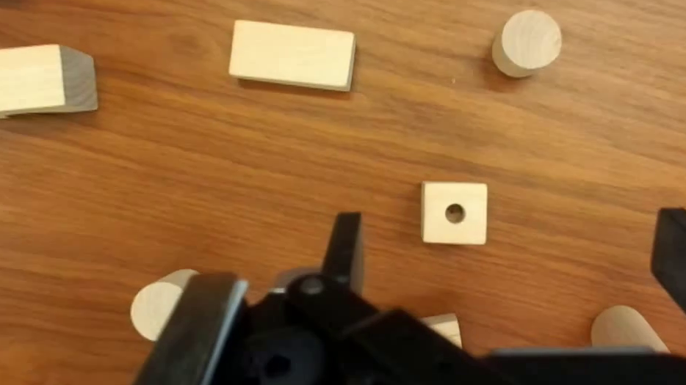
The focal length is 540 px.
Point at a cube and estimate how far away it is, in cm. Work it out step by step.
Pixel: (453, 234)
Edges: (421, 212), (487, 214)
Apparent span = sqrt((487 - 421)^2 + (214 - 212)^2) = 66 px
Real span ≈ 3.1 cm
Depth = focal length * real span / apparent span = 540 * 3.1 / 66 = 25.4 cm
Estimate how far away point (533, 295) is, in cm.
28.8
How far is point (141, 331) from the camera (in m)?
0.258
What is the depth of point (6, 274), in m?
0.285
